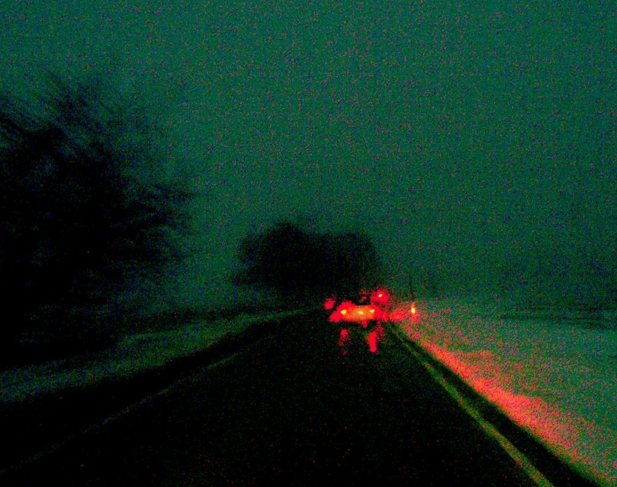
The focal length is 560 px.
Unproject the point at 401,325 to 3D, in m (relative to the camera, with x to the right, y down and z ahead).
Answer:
(4.14, 3.54, 23.82)

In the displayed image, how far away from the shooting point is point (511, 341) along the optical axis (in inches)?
622

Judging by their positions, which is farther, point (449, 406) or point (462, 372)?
point (462, 372)

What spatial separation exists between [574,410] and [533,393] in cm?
97

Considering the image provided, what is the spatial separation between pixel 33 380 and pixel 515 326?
18.1m

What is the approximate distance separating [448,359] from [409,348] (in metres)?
2.83

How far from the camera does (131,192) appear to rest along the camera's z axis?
1657 centimetres

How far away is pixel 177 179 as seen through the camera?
14383 millimetres

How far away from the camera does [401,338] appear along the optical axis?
17562mm

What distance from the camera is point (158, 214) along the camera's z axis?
15166mm

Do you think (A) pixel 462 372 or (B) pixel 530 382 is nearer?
(B) pixel 530 382

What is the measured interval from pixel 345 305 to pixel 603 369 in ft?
47.5

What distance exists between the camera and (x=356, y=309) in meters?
23.8

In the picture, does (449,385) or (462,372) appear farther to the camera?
(462,372)

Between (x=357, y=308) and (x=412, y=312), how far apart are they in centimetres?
237

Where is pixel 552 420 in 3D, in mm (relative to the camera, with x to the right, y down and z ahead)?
(2675, 1908, 5782)

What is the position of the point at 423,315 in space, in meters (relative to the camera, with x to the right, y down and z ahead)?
(5.05, 3.10, 23.58)

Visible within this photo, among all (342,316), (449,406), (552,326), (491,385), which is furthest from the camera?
(342,316)

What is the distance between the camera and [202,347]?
1553cm

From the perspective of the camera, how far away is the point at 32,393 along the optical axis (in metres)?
8.31

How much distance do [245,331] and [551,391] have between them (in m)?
15.3

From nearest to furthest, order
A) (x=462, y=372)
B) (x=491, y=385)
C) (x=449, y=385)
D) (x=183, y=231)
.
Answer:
(x=491, y=385), (x=449, y=385), (x=462, y=372), (x=183, y=231)

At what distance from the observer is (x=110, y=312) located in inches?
731
